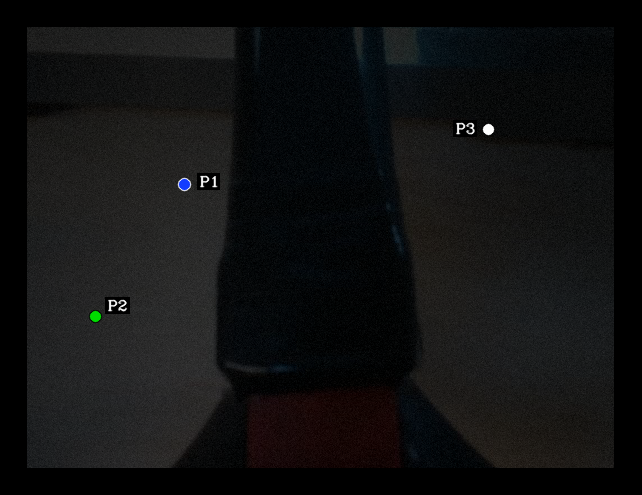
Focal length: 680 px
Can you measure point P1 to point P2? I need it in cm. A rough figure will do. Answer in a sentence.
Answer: The direct distance between point P1 and point P2 works out to 6 cm.
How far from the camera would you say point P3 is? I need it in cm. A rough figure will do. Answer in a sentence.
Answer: The camera's distance to point P3 comes out to 24 cm.
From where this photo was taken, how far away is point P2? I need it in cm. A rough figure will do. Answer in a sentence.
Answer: Measured from the camera, point P2 is 26 cm away.
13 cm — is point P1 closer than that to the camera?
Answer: no
